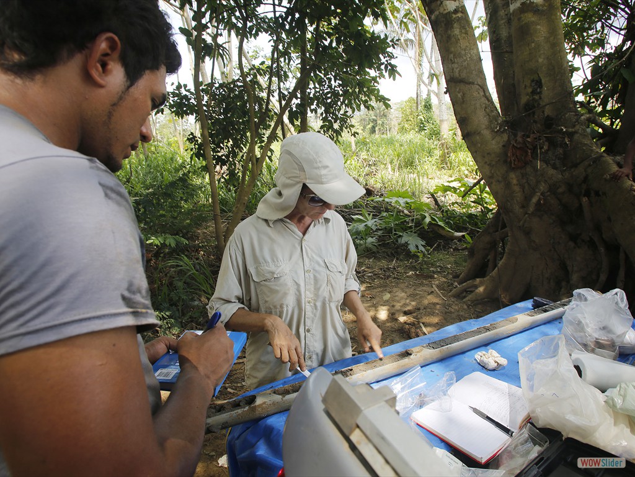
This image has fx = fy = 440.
The real-world width of the woman wearing hat @ (295,268) is close to 0.43 m.
Looking at the plastic bag @ (408,392) and the woman wearing hat @ (295,268), the one further back is the woman wearing hat.
Of the black pen on notebook @ (493,422) and the white bucket hat with neck flap @ (309,171), nearest the camera position is the black pen on notebook.
